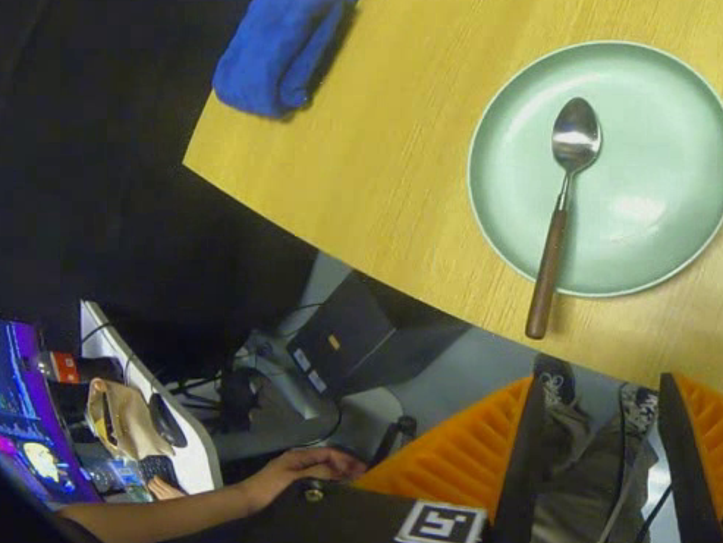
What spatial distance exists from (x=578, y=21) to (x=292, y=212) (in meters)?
0.372

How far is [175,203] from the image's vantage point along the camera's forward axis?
0.964 meters

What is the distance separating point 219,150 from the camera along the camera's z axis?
663 millimetres

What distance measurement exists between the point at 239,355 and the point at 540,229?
5.119 ft

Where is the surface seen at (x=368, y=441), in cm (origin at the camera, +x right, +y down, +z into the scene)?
(-2.9, 61.3, 148.2)

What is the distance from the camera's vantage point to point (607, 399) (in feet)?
3.299

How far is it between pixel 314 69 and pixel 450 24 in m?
0.166

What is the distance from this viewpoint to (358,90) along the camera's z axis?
19.49 inches

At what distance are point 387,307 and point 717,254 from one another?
0.727 meters

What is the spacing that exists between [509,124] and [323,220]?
8.98 inches

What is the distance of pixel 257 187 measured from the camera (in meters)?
0.586

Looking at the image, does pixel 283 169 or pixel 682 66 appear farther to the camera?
pixel 283 169

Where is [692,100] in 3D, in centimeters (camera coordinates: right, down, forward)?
(23.3, -14.3, 26.5)

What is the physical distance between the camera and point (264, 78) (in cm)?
49.1

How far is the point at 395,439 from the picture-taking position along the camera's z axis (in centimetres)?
136.4

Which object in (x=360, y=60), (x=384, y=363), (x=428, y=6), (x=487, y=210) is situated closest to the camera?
(x=487, y=210)

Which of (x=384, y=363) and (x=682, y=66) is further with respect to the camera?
(x=384, y=363)

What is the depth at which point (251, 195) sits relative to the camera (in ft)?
1.939

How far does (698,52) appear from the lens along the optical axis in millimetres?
270

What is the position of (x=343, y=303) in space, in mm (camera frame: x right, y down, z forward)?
(-39, 74, 1012)

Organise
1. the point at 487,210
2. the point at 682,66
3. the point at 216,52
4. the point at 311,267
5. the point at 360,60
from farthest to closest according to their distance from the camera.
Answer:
1. the point at 311,267
2. the point at 216,52
3. the point at 360,60
4. the point at 487,210
5. the point at 682,66

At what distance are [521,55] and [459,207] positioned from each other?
169 millimetres

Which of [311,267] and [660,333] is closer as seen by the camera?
[660,333]
